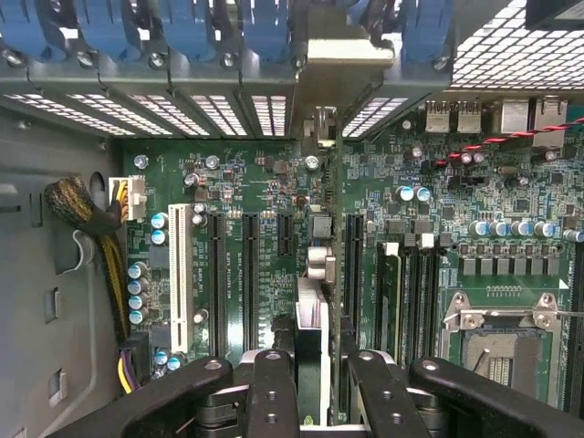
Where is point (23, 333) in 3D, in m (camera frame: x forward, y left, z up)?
(0.140, 0.106, -0.044)

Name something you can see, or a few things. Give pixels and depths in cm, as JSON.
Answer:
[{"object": "green motherboard", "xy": [265, 192], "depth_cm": 21.4}, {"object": "gpu", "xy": [312, 341], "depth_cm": 12.1}, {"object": "processor socket", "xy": [496, 347], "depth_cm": 22.2}]

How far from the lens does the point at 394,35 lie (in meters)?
0.10

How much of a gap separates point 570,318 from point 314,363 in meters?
0.20

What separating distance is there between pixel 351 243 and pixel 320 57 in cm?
13.4

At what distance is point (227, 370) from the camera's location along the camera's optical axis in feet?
0.33

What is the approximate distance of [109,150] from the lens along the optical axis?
20.5cm

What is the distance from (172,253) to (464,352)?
0.19m

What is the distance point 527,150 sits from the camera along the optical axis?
21.2 centimetres

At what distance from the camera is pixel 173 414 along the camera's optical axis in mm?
87

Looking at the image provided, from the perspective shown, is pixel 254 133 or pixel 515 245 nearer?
pixel 254 133

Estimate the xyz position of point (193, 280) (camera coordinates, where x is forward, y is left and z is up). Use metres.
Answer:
(0.216, 0.058, -0.034)

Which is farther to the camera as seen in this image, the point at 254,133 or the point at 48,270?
the point at 254,133

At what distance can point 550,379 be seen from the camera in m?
0.23

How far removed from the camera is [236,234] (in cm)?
21.5

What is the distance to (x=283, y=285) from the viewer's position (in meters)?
0.22

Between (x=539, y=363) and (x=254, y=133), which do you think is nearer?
(x=254, y=133)

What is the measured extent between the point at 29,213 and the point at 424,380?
6.14 inches
